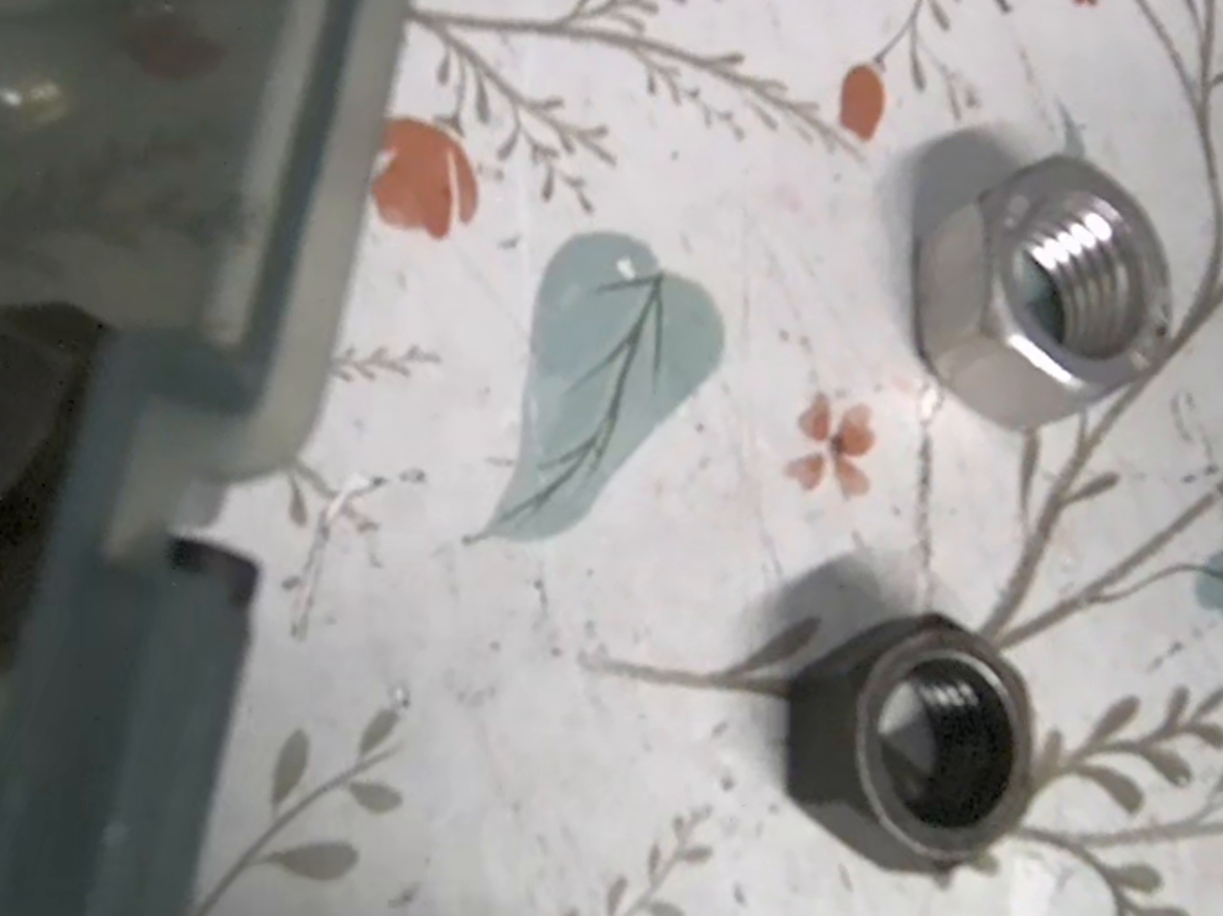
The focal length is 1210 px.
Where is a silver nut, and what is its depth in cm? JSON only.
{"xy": [1060, 212], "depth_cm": 12.9}
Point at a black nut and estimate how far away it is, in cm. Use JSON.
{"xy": [868, 722], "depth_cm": 11.1}
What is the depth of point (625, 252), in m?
0.123
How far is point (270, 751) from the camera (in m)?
0.105
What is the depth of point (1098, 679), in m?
0.135
